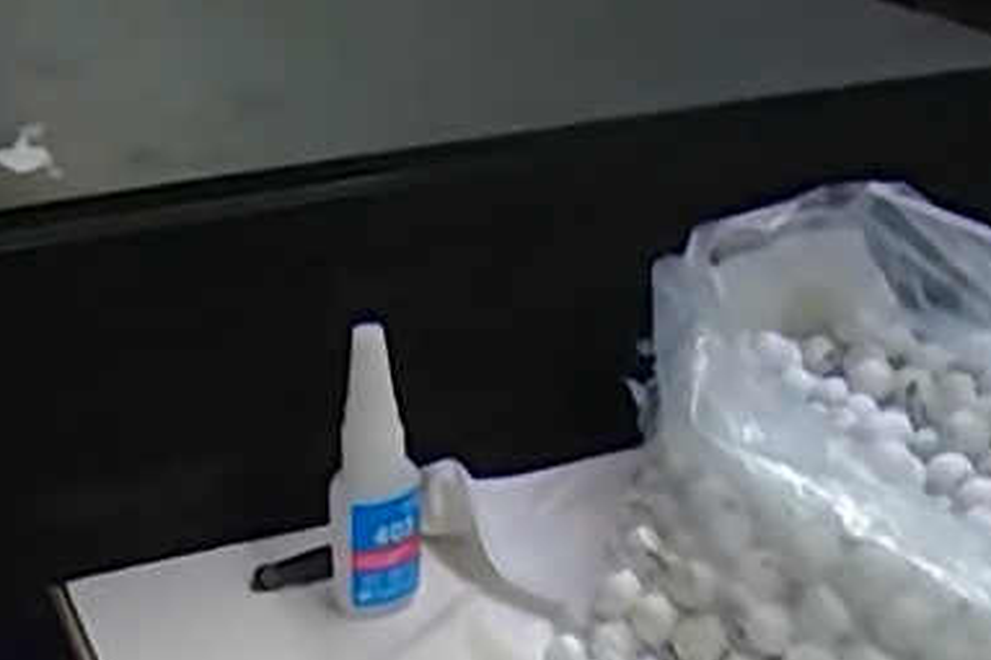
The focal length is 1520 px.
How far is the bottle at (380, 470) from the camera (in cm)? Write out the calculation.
Edges: (375, 321), (375, 616)
Physical size ≈ 10.4 cm
Apparent size = 616 − 321 = 295 px
Depth = focal length × physical size ÷ apparent size = 1520 × 10.4 ÷ 295 = 53.6 cm
